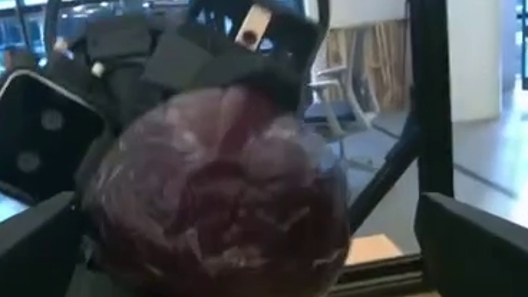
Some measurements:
Operator: Up or down from the gripper's aim in the wrist cam: how far to the purple fruit located at (220,211), in metres? Digits only. Count down as positive.
Robot: -0.004
Operator: What's the horizontal offset of the purple fruit located at (220,211) from the tool tip in this view, in metres? Digits only. Positive means left.
Robot: 0.009
